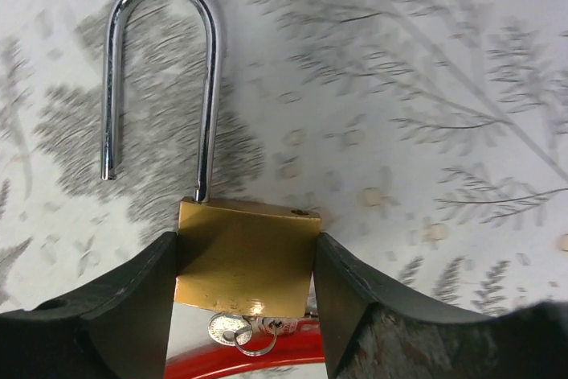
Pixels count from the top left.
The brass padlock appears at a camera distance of 5 inches.
